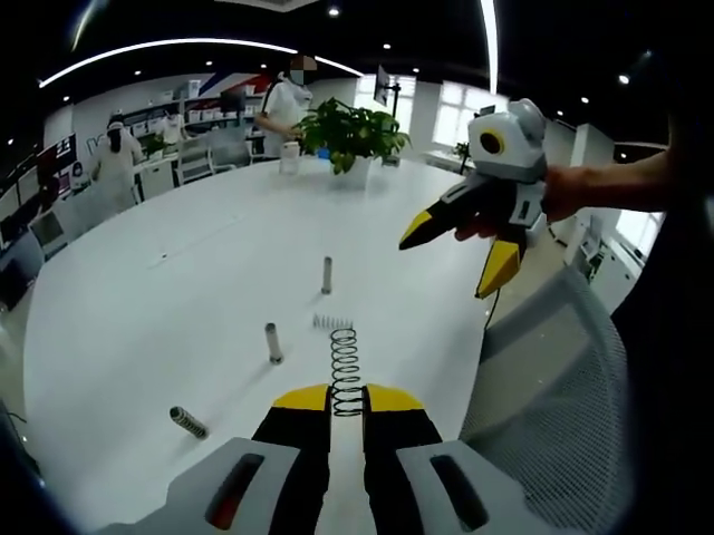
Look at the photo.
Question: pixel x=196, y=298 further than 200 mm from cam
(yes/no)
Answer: Yes.

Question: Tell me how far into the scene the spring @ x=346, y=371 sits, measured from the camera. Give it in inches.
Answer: About 9.9 in from the camera.

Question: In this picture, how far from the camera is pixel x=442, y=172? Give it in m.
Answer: About 1.527 m from the camera.

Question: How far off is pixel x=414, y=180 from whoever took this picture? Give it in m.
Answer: Depth: 1.090 m.

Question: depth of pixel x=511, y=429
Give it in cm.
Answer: Maybe 19.9 cm.

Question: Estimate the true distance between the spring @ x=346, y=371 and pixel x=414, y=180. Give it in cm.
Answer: Around 108.1 cm.

